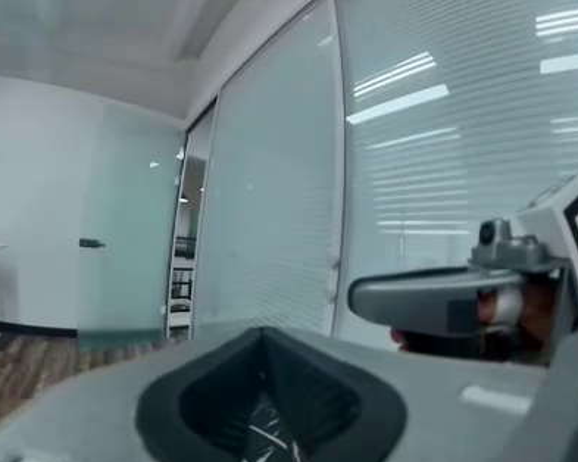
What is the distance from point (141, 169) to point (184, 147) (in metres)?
0.54

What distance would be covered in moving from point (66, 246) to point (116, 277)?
555mm

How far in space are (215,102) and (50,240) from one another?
6.386 ft

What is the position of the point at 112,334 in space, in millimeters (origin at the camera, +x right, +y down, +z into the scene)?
(-1634, 1030, 1611)

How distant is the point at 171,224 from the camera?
2.06 metres

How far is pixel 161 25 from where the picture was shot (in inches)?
65.19

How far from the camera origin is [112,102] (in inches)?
63.43

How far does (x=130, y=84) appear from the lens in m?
1.74

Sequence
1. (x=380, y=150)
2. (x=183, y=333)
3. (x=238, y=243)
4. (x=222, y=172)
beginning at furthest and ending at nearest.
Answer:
(x=183, y=333)
(x=222, y=172)
(x=238, y=243)
(x=380, y=150)

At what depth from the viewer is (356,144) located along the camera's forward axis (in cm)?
62.9

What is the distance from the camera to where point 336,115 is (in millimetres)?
679

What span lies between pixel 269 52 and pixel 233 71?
440mm

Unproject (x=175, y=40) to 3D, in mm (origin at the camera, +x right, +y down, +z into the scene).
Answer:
(-1213, -2191, 1814)

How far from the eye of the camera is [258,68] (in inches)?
43.08

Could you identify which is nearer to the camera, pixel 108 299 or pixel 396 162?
pixel 396 162

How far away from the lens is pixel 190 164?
7.918 feet

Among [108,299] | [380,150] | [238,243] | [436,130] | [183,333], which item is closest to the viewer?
[436,130]

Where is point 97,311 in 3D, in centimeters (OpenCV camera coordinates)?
(-170.9, 77.2, 152.3)

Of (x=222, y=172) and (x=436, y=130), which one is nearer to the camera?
(x=436, y=130)

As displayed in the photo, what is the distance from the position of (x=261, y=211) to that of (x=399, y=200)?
563 millimetres

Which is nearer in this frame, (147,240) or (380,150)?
(380,150)

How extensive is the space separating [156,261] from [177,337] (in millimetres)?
884

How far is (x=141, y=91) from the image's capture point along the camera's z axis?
1.83 metres
